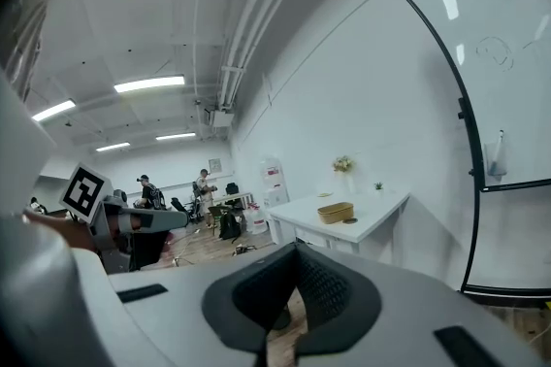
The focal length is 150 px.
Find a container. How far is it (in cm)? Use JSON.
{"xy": [336, 212], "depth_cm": 65.0}
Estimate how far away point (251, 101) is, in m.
2.81
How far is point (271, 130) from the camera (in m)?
2.26
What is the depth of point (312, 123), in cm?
144.0
